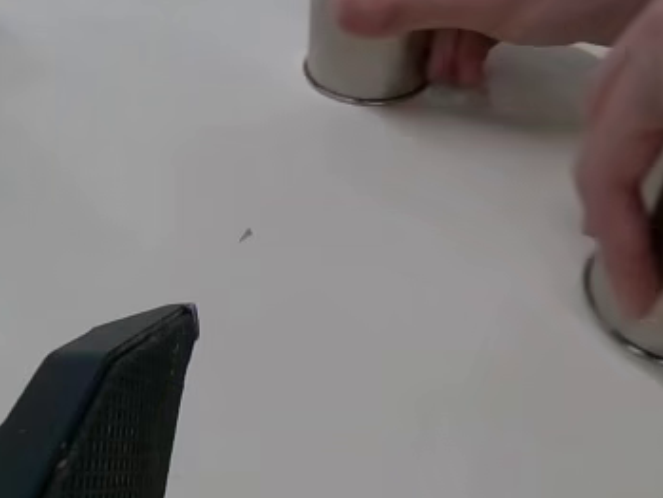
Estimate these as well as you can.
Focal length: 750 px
Prompt: How far does the camera sit from point [76, 350] in mm?
Response: About 81 mm from the camera.

Prompt: Of the two, point [536, 272] and point [149, 447], which one is farther back?
Response: The farther one is point [536, 272].

Prompt: Please identify which of point [109, 430] and point [384, 25] is nearest the camera.
Response: Point [109, 430] is closest.

Prompt: Checking: how far is point [86, 485] from my camera right now in mm?
Response: About 68 mm.

